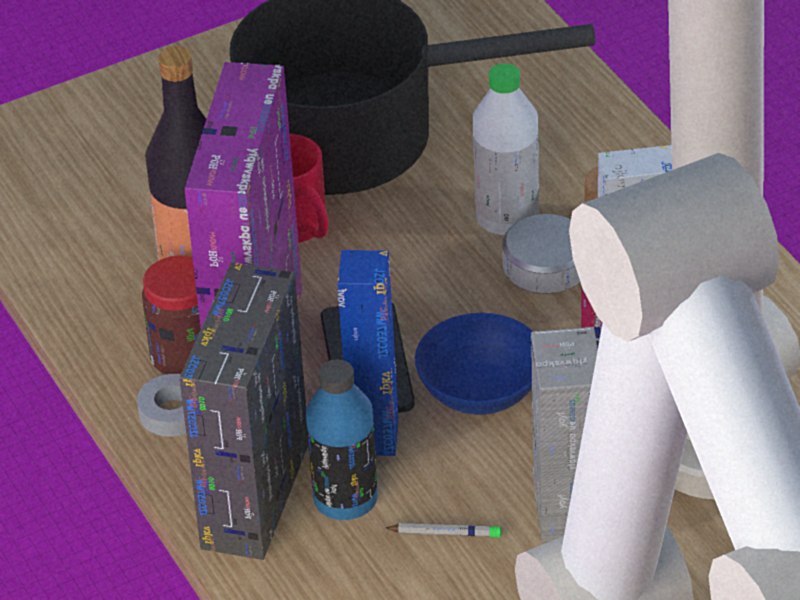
The box at (245, 410) and the can at (540, 254): distance?
47 cm
Seen from the camera, which is farther off, the spot at pixel (505, 164) or the spot at pixel (745, 525)?
the spot at pixel (505, 164)
Checking: how far is the box at (245, 410) from my camera right now?
264 cm
Could you check which is nearer to the camera, the spot at pixel (768, 259) or the can at (540, 254)?
the spot at pixel (768, 259)
Estimate the camera's range to the spot at pixel (623, 227).
208 cm
how far between the spot at pixel (623, 227) and the spot at pixel (768, 259)
11 cm
Length of the straight line joining the spot at pixel (790, 306) and the spot at pixel (328, 323)?
44 cm
